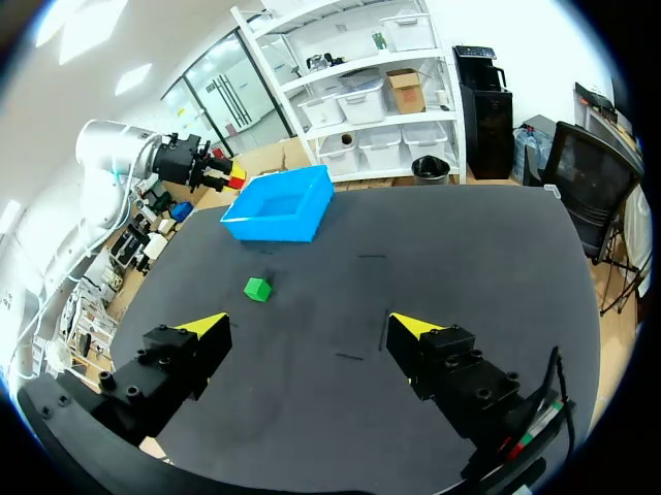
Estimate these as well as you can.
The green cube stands 2.7 centimetres high.
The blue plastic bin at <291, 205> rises 7.0 centimetres from the tabletop.
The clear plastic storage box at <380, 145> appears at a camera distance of 133.9 centimetres.
